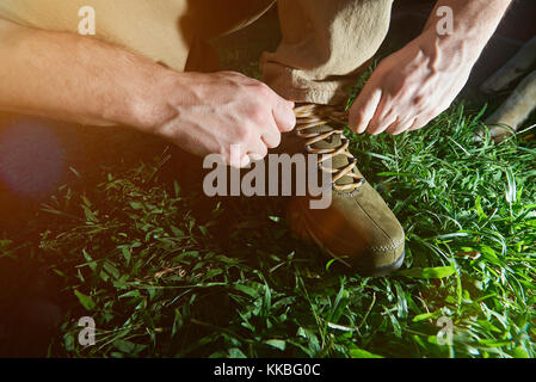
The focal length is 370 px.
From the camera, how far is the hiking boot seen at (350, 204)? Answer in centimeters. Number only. 44
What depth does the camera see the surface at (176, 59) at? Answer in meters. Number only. 0.48
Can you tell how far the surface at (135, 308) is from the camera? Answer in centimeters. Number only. 39
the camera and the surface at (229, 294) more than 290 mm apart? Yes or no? Yes.
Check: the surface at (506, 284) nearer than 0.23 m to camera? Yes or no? No.
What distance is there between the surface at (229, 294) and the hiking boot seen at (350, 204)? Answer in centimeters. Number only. 17
